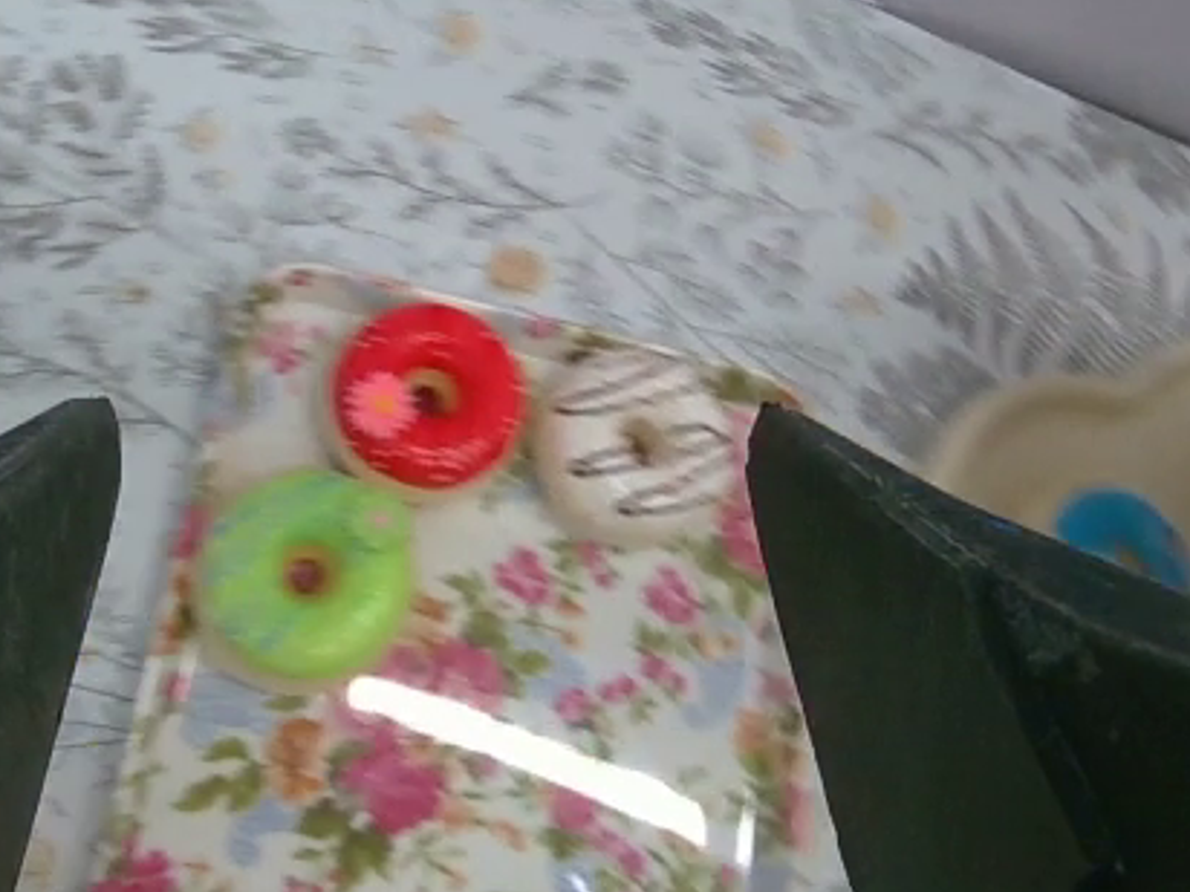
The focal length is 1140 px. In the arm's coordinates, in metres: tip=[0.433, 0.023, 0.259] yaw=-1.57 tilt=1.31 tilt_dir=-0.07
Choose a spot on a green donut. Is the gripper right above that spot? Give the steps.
Green donut: pixel (304, 567)
Going straight down, the gripper lands at: (264, 638)
Error right in the picture ≈ 0.010 m
Error up in the picture ≈ 0.021 m
Picture right, in the arm's axes = (cos(yaw), sin(yaw)) = (cos(-1.57), sin(-1.57)) = (0.001, -1.000)
Picture up, in the arm's axes = (-sin(yaw), cos(yaw)) = (1.000, 0.001)
Move = error right × picture right + error up × picture up = 0.010 × (0.001, -1.000) + 0.021 × (1.000, 0.001) = (0.021, -0.010) m
Target = tip + move = (0.433, 0.023) + (0.021, -0.010) = (0.454, 0.013) m
Length of the move = √(0.021² + (-0.010)²) = 0.023 m
Lined up (within 0.02 m)? 0.023 ≥ 0.02, so no
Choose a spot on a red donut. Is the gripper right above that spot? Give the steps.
Red donut: pixel (426, 399)
Going straight down, the gripper lands at: (264, 638)
Error right in the picture ≈ 0.047 m
Error up in the picture ≈ 0.078 m
Picture right, in the arm's axes = (cos(yaw), sin(yaw)) = (cos(-1.57), sin(-1.57)) = (0.001, -1.000)
Picture up, in the arm's axes = (-sin(yaw), cos(yaw)) = (1.000, 0.001)
Move = error right × picture right + error up × picture up = 0.047 × (0.001, -1.000) + 0.078 × (1.000, 0.001) = (0.078, -0.047) m
Target = tip + move = (0.433, 0.023) + (0.078, -0.047) = (0.511, -0.024) m
Length of the move = √(0.078² + (-0.047)²) = 0.091 m
Lined up (within 0.02 m)? 0.091 ≥ 0.02, so no
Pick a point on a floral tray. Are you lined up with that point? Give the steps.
Floral tray: pixel (567, 783)
Going straight down, the gripper lands at: (264, 638)
Error right in the picture ≈ 0.103 m
Error up in the picture ≈ -0.038 m
Picture right, in the arm's axes = (cos(yaw), sin(yaw)) = (cos(-1.57), sin(-1.57)) = (0.001, -1.000)
Picture up, in the arm's axes = (-sin(yaw), cos(yaw)) = (1.000, 0.001)
Move = error right × picture right + error up × picture up = 0.103 × (0.001, -1.000) + (-0.038) × (1.000, 0.001) = (-0.038, -0.103) m
Target = tip + move = (0.433, 0.023) + (-0.038, -0.103) = (0.395, -0.080) m
Length of the move = √((-0.038)² + (-0.103)²) = 0.110 m
Lined up (within 0.02 m)? 0.110 ≥ 0.02, so no
